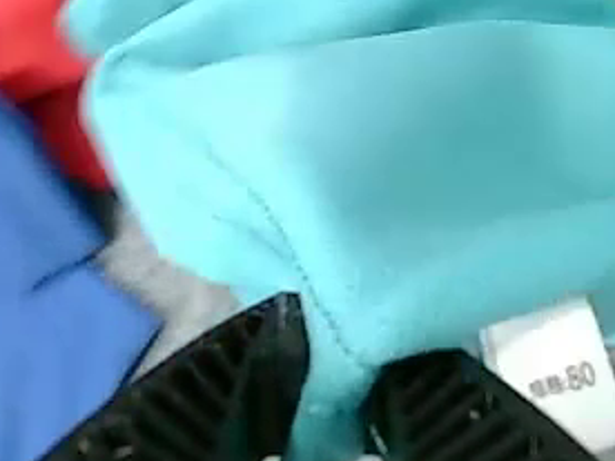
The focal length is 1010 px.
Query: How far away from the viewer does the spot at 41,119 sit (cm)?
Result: 29.9 centimeters or so.
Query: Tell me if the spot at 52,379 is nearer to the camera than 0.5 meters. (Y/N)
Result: Y
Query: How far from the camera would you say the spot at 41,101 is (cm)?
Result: The spot at 41,101 sits about 29.9 centimeters away.
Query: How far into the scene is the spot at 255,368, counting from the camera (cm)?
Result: Estimated at 11.6 centimeters.
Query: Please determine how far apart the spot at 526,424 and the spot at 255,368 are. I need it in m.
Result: I'd say 0.031 meters.
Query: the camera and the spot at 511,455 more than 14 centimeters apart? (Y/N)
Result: N
